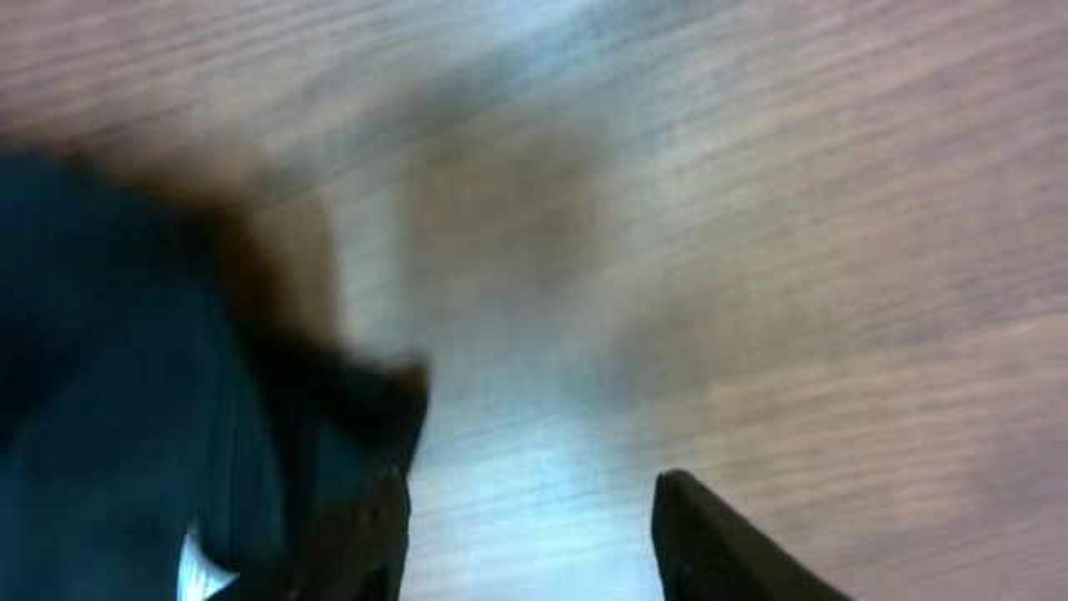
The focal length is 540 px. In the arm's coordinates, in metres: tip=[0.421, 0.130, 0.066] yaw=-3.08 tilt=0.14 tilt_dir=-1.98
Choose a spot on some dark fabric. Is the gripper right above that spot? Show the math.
Dark fabric: at (184, 419)
Where the gripper would land: (515, 346)
Offset right in the picture ≈ -0.096 m
Offset up in the picture ≈ -0.018 m
Picture right, in the arm's axes = (cos(yaw), sin(yaw)) = (cos(-3.08), sin(-3.08)) = (-0.998, -0.062)
Picture up, in the arm's axes = (-sin(yaw), cos(yaw)) = (0.062, -0.998)
Move = offset right × picture right + offset up × picture up = -0.096 × (-0.998, -0.062) + (-0.018) × (0.062, -0.998) = (0.095, 0.024) m
New position = tip + move = (0.421, 0.130) + (0.095, 0.024) = (0.516, 0.154) m
Distance to move = √(0.095² + 0.024²) = 0.098 m
Lined up (within 0.02 m)? 0.098 ≥ 0.02, so no
